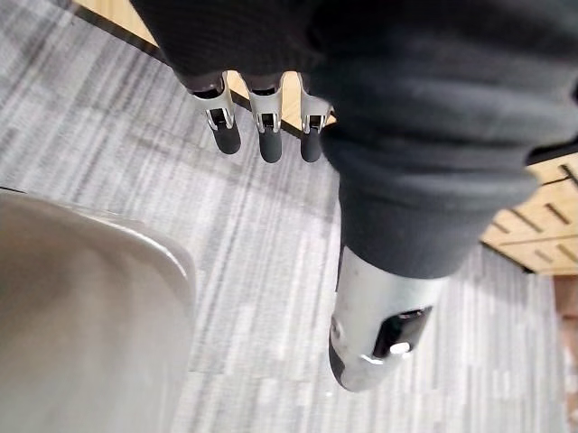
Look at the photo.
The spot at pixel (463, 348) farther than the spot at pixel (219, 360) by? Answer: approx. 49.1 cm
What's the camera's distance to the spot at pixel (299, 60)? Answer: approx. 6.6 cm
which one is more distant the spot at pixel (345, 363) or the spot at pixel (95, 60) Answer: the spot at pixel (95, 60)
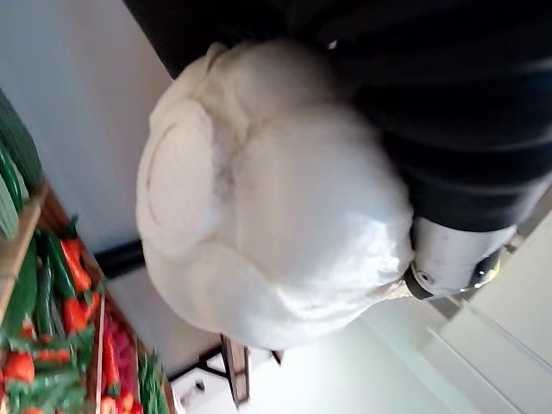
What's the camera's distance to the spot at pixel (282, 146)? Answer: approx. 10.7 cm
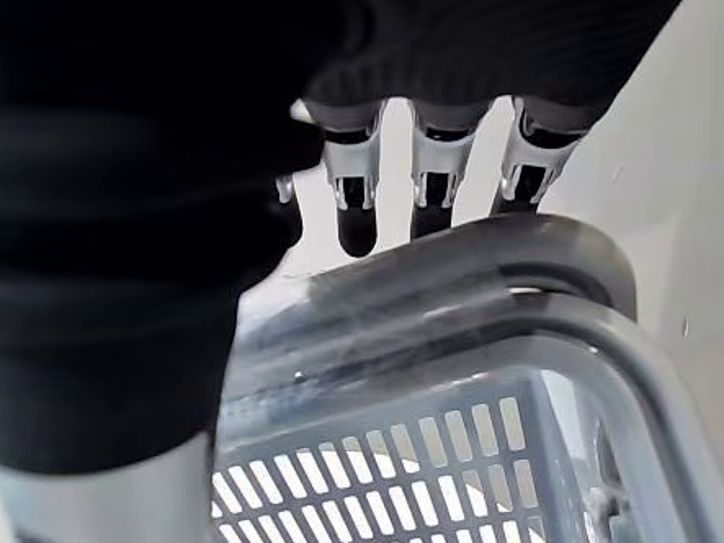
What's the camera's distance to the spot at pixel (147, 447)? Answer: approx. 6.1 cm
